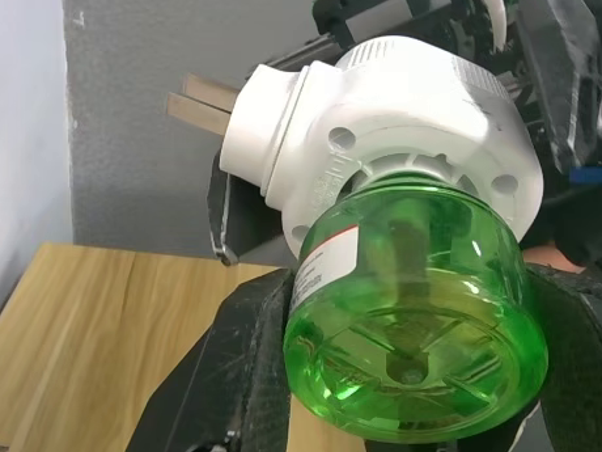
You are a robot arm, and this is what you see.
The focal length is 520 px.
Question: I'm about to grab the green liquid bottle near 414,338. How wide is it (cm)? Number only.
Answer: 4.0

